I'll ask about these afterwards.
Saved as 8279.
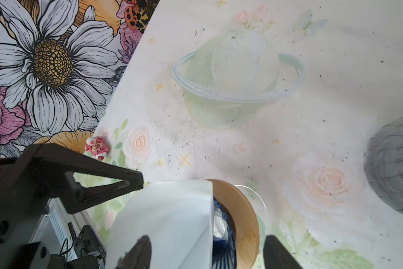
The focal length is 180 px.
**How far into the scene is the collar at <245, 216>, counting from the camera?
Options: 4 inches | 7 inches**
7 inches

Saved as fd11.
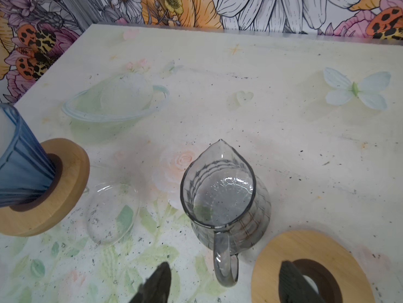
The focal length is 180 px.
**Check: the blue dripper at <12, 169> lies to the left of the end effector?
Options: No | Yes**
Yes

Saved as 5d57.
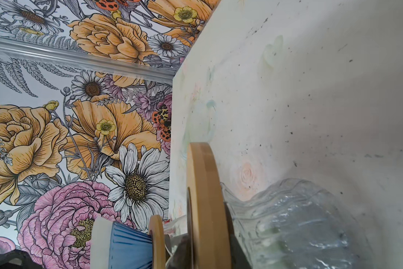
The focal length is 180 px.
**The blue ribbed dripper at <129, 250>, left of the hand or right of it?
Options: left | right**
left

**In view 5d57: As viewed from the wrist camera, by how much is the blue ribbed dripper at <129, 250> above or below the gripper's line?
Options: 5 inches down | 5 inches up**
5 inches down

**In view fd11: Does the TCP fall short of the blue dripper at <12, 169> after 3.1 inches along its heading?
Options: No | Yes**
No

